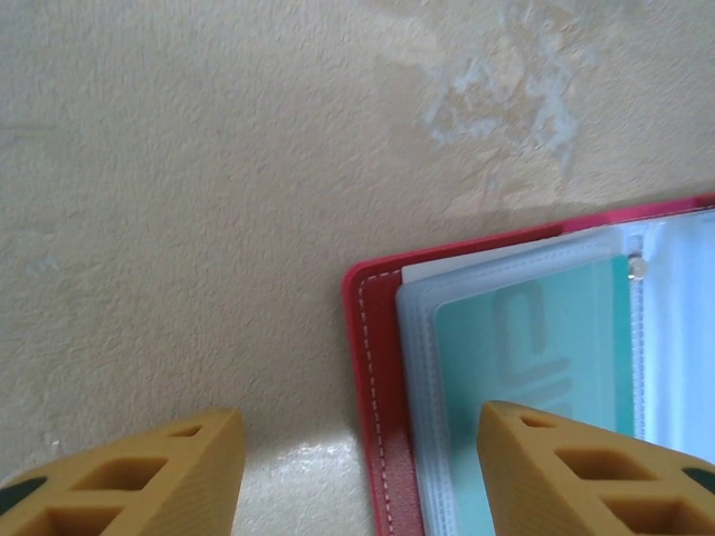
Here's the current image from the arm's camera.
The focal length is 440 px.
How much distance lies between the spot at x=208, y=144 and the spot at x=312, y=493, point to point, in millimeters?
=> 82 millimeters.
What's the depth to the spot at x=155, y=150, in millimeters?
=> 84 millimeters.
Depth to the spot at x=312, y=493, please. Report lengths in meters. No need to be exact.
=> 0.10 meters.
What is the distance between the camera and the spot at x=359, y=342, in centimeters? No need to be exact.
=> 9 centimeters.
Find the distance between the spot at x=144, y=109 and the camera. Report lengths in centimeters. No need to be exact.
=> 8 centimeters.
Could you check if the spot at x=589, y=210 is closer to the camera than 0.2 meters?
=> Yep.
